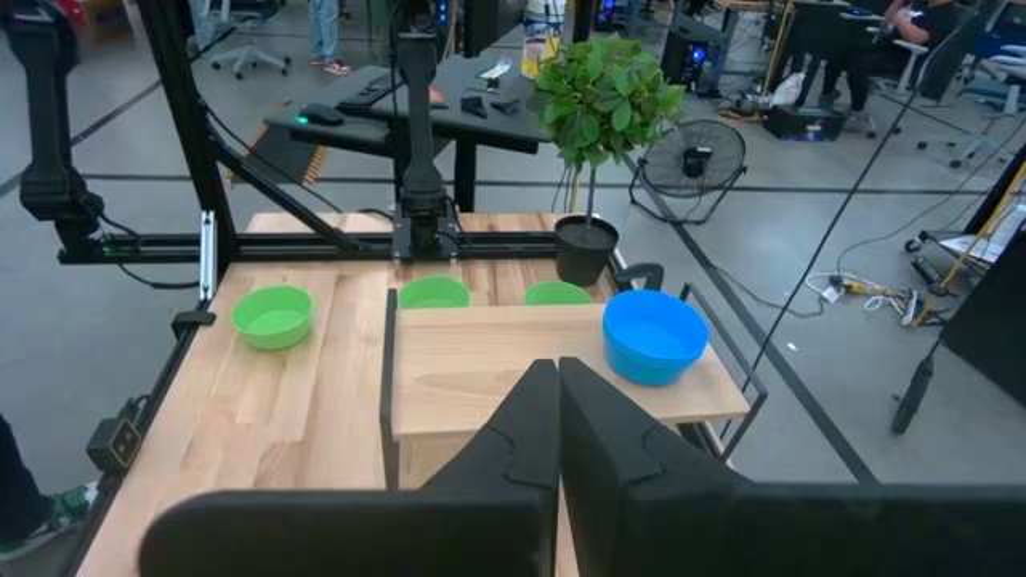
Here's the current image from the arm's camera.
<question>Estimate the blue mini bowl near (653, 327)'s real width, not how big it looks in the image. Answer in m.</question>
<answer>Around 0.117 metres, I'd say.</answer>
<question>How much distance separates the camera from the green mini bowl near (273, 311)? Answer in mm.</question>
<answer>It's 833 millimetres away.</answer>
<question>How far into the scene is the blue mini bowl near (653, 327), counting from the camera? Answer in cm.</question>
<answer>Looks like 64.6 centimetres.</answer>
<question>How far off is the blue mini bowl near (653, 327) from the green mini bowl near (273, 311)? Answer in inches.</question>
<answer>It comes to 23.2 inches.</answer>
